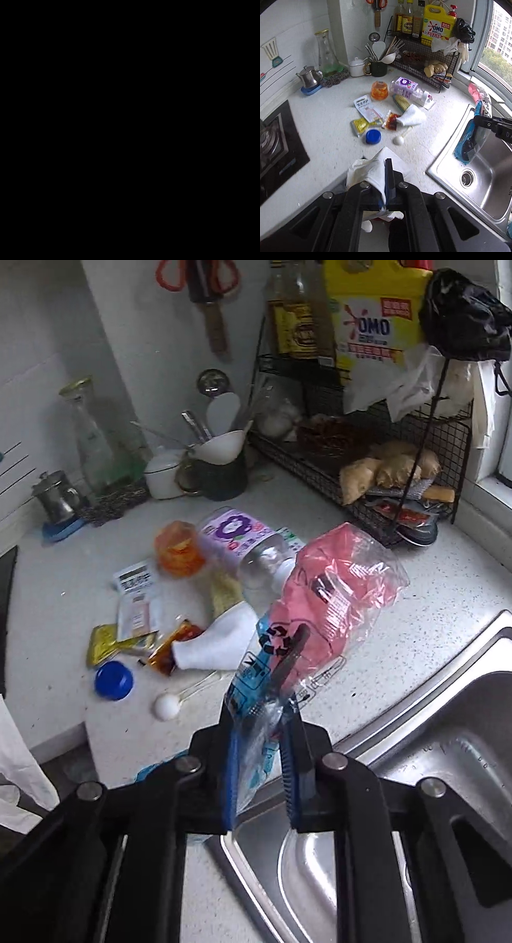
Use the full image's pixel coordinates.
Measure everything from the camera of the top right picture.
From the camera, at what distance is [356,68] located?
0.491 metres

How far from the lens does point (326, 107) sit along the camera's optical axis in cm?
41.8

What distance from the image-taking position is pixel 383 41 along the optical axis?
533 mm

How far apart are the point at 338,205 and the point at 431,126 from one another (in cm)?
36.5

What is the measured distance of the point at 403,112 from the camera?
1.318 feet

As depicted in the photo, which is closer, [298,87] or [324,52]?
[324,52]

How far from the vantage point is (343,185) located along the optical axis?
0.857 feet

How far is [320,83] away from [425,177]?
56.8cm

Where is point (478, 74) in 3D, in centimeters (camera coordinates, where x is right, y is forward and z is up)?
(48.9, 44.5, 27.7)

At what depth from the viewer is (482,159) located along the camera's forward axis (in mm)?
299

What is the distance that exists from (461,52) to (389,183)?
20.55 inches

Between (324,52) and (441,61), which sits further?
(441,61)

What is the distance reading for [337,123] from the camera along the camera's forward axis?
1.226 ft

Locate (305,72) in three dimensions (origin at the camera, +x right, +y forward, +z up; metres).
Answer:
(-0.358, 0.402, 0.246)

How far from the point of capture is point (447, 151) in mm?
320

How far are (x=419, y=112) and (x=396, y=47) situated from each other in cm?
30.6

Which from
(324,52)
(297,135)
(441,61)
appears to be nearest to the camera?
(297,135)
